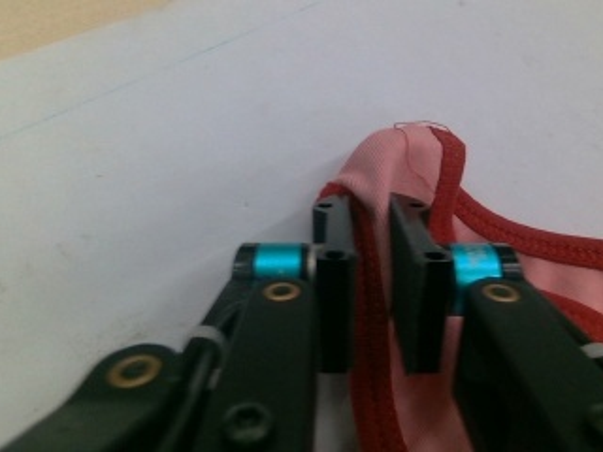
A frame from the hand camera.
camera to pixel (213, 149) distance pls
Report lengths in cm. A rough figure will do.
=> About 12 cm
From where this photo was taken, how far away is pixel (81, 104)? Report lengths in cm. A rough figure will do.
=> About 12 cm
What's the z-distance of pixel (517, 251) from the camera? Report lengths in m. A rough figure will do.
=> About 0.10 m
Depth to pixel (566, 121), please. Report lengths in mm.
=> About 143 mm
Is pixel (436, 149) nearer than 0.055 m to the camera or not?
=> Nope
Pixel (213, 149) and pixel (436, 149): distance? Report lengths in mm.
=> About 65 mm
